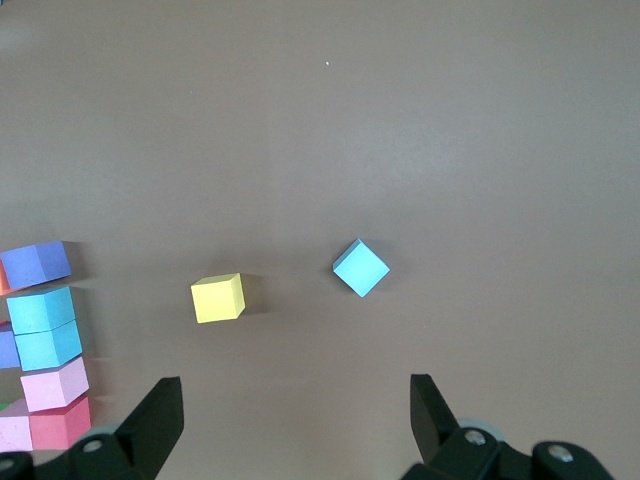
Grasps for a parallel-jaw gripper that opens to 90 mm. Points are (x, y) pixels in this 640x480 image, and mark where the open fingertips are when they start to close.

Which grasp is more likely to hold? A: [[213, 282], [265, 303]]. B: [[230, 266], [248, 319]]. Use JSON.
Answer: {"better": "B", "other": "finger_hits_object"}

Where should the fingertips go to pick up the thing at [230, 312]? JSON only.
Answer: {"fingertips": [[215, 271], [225, 321]]}

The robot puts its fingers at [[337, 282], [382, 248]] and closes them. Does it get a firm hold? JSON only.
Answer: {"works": true}

